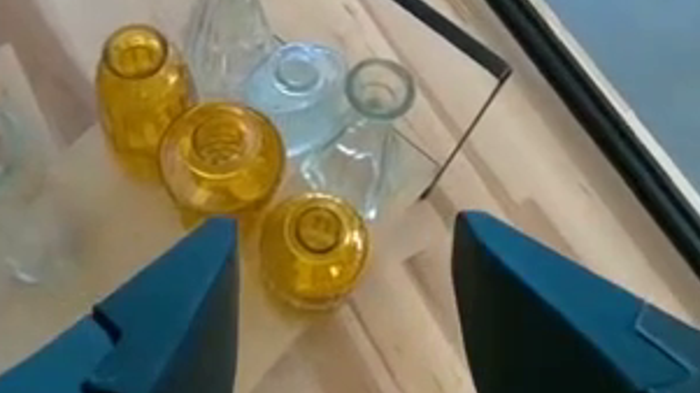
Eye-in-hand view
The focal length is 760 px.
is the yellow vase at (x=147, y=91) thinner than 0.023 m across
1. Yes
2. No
2

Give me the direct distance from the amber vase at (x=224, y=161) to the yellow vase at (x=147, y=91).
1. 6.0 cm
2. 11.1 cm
1

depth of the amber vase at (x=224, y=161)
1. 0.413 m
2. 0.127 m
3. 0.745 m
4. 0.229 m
1

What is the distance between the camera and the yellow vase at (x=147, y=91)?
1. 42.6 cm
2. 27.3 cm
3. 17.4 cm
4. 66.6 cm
1

